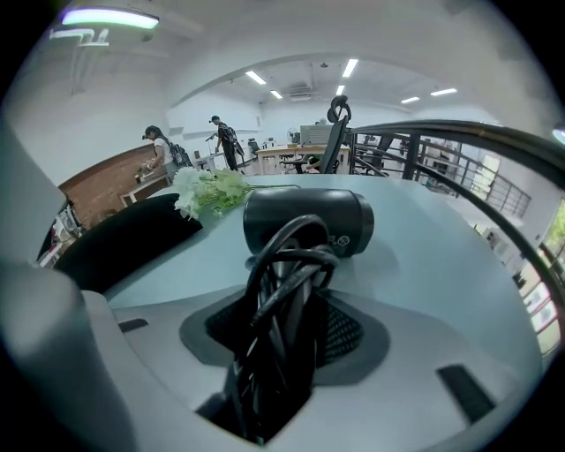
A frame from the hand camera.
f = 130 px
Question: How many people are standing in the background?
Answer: Two

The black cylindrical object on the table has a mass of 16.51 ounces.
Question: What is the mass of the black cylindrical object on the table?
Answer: 16.51 ounces

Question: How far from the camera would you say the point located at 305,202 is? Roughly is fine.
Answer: 5 inches

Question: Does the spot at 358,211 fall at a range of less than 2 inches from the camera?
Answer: no

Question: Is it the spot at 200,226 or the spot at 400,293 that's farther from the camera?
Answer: the spot at 200,226

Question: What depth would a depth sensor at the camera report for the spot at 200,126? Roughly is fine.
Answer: 106 inches

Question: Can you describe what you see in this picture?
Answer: A black cylindrical object with a bundled black cable and some white flowers are on a pale table in front of you, with people, desks and chairs in a bright office-like room behind.

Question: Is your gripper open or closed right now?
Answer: I can't tell for certain, because the black cable bundle hides where the fingertips would meet.

